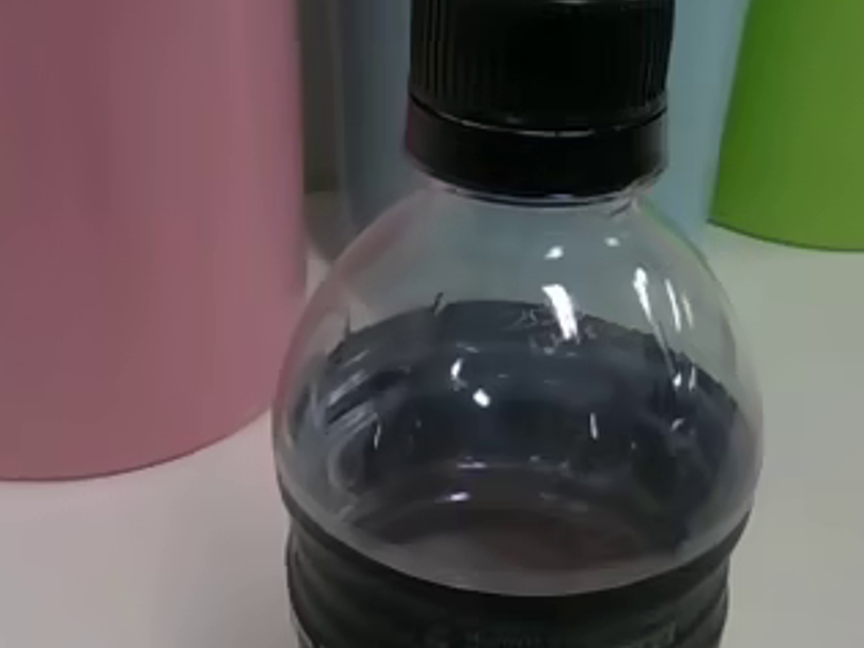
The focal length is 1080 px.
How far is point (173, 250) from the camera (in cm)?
30.0
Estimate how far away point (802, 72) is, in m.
0.436
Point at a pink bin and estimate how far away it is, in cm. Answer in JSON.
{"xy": [75, 66], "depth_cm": 25.9}
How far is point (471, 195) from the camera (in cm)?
12.3
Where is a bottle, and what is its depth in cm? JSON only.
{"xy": [515, 466], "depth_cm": 12.6}
